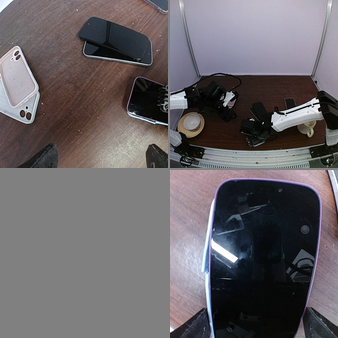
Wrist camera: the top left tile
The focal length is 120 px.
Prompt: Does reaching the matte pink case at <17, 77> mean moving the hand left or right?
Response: Looks like left.

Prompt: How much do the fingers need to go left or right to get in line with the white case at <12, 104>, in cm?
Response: Approximately 18.7 cm to the left.

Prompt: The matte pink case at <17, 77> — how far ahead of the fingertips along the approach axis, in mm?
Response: Estimated 150 mm.

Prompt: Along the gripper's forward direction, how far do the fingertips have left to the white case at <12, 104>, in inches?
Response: 4.2 in forward.

